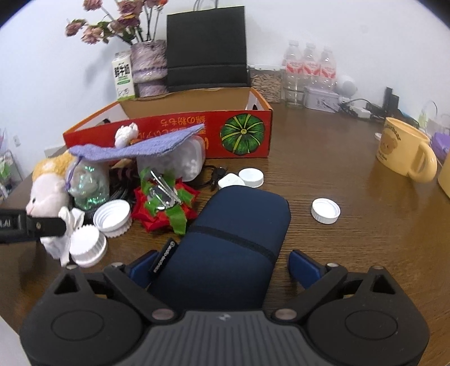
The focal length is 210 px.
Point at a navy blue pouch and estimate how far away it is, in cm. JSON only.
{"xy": [221, 267], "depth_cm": 12.4}
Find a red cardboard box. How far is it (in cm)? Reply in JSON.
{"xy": [236, 116], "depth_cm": 24.9}
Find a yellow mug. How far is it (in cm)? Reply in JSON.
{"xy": [400, 158], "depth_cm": 24.7}
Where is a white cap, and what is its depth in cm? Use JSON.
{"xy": [325, 211], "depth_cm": 18.7}
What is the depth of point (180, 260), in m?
0.13
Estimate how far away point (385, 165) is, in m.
0.28
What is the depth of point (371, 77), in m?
0.54
